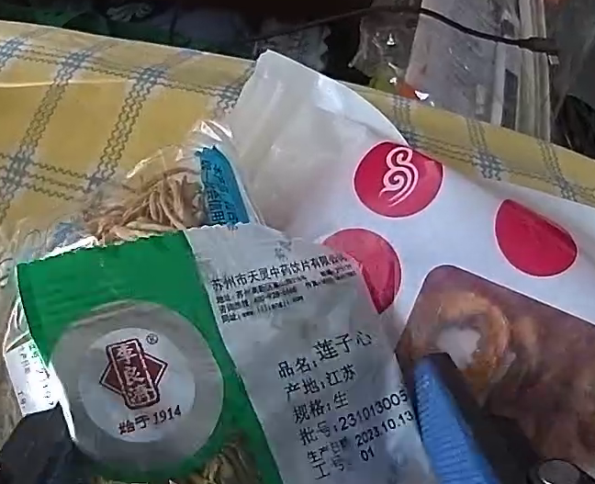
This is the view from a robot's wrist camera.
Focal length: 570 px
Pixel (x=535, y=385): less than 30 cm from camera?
Yes
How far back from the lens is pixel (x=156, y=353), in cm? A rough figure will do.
Roughly 10 cm from the viewpoint.
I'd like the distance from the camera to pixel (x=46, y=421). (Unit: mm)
The camera is 90 mm from pixel (x=46, y=421).
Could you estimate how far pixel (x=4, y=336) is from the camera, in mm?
The depth is 144 mm.
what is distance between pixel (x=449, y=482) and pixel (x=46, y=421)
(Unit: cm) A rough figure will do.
That's roughly 7 cm.
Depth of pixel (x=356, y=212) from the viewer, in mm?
Pixel (x=356, y=212) sits about 137 mm away.
